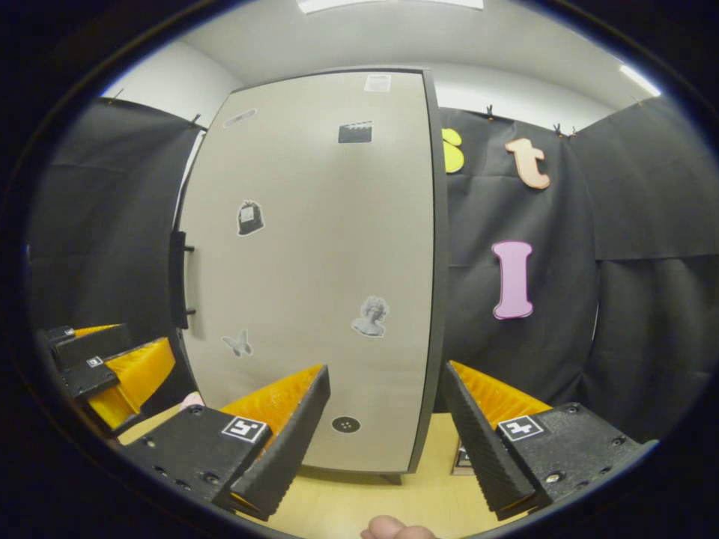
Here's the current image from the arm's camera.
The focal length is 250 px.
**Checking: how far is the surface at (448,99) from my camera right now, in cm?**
approx. 84.9 centimetres

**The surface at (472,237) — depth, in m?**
approx. 0.743 metres

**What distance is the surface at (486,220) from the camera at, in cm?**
approx. 73.9 centimetres

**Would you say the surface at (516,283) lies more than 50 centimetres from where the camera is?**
yep

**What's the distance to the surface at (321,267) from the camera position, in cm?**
approx. 26.1 centimetres

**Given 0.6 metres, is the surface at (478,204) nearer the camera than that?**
nope

